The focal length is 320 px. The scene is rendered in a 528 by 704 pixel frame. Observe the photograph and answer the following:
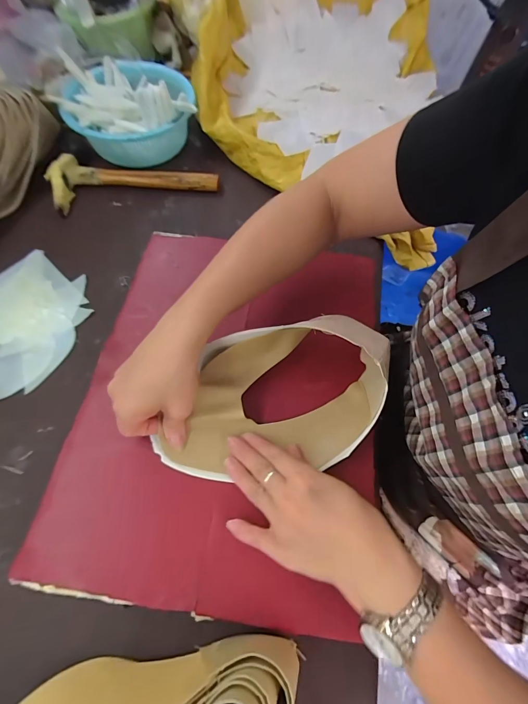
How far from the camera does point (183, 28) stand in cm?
53.4

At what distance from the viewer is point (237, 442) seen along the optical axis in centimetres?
30.3

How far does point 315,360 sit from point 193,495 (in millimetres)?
179

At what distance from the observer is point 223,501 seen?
0.29 metres

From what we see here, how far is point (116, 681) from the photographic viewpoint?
9.17 inches

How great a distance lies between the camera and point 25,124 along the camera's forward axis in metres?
0.46

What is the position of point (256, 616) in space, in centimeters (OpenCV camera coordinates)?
(-0.6, 21.5, 25.8)

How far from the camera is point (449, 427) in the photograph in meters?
0.26

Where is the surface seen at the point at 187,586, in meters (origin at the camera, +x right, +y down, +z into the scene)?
(-0.064, 0.196, 0.264)

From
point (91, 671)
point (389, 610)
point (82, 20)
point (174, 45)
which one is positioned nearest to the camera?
point (389, 610)

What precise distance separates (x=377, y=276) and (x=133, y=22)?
2.063 feet

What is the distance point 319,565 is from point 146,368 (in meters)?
0.20

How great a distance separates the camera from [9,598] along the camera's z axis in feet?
0.88

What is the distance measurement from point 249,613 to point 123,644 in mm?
106

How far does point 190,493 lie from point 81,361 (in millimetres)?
202

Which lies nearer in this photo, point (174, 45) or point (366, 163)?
point (366, 163)

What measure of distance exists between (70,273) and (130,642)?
1.337 feet

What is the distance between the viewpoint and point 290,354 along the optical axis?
1.079ft

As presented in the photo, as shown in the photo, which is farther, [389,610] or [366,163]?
[366,163]

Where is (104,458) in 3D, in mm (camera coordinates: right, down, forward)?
(-154, 103, 306)

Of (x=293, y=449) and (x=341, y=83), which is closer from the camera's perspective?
(x=293, y=449)

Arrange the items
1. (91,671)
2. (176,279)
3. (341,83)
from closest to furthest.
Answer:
1. (91,671)
2. (176,279)
3. (341,83)

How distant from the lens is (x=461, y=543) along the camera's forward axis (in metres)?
0.36
